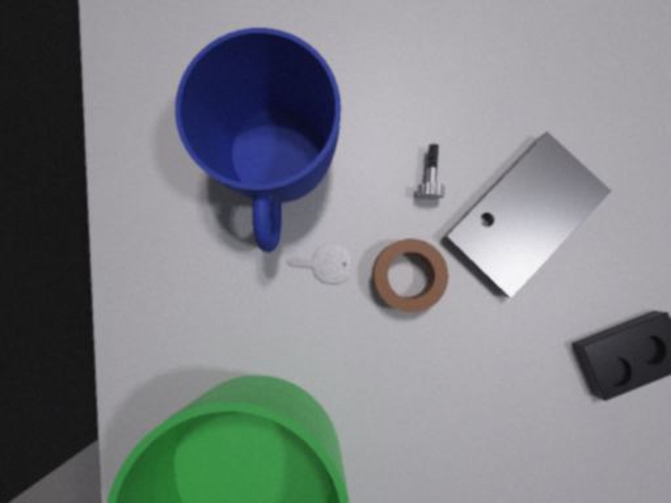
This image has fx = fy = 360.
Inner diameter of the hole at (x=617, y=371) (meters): 0.020
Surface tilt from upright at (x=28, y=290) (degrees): 0
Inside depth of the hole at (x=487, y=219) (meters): 0.009
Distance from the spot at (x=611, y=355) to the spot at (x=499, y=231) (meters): 0.114
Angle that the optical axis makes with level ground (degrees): 87
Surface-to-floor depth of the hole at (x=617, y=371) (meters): 0.004
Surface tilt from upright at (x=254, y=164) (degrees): 90
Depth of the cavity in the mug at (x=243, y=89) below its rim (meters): 0.073
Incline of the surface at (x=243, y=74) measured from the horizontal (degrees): 86
